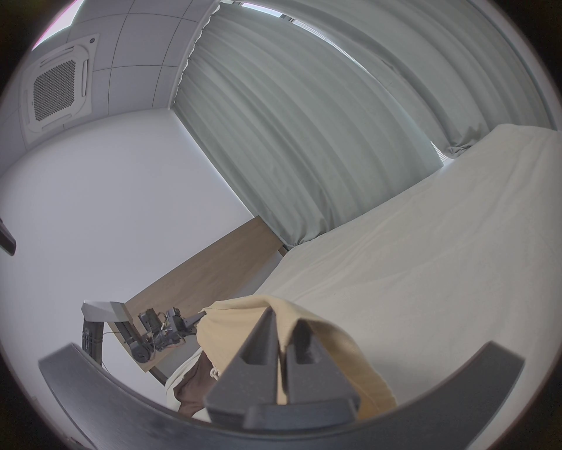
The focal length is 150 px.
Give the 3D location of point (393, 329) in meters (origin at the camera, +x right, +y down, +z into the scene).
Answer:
(0.230, 0.210, 0.226)

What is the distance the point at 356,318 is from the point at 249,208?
54.70 inches

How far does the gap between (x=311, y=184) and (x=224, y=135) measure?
0.981 m

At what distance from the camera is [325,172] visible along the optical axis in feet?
3.359

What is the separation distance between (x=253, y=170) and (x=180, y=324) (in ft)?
4.181

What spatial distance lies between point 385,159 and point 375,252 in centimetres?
64.1

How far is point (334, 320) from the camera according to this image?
1.205ft

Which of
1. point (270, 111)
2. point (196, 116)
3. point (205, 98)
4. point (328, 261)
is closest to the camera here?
point (328, 261)

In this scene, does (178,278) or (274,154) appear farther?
(274,154)

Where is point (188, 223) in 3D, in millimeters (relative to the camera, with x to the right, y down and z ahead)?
(-763, -18, 1145)

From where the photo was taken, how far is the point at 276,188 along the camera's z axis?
1.308 m

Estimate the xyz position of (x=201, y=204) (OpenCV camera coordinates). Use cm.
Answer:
(-72.6, -19.1, 128.9)

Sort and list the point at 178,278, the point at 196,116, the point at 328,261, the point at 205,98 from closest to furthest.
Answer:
the point at 328,261, the point at 178,278, the point at 205,98, the point at 196,116

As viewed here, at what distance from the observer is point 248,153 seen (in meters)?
1.283

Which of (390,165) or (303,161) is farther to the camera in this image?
(303,161)

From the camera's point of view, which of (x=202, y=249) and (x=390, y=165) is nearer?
(x=390, y=165)

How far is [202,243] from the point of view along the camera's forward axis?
114.8 cm

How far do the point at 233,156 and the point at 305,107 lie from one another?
2.658 ft

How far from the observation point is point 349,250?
0.681 metres

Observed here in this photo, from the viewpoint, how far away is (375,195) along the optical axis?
91.0 centimetres

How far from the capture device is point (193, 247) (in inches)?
42.51

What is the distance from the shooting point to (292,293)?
682 millimetres

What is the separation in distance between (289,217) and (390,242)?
0.953 meters
